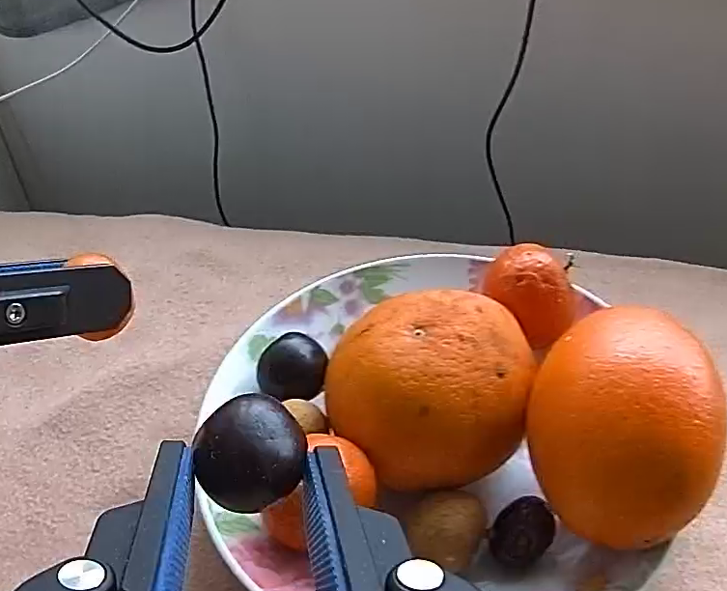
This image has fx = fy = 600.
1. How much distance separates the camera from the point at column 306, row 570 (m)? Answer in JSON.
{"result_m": 0.168}
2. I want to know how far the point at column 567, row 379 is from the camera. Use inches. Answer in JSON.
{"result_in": 6.4}
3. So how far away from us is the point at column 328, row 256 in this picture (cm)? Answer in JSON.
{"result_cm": 33.1}
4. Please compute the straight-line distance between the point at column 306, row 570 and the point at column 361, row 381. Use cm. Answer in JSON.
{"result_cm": 6.1}
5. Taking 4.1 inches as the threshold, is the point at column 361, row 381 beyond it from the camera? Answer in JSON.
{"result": true}
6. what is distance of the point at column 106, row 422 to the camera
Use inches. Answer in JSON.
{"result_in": 9.5}
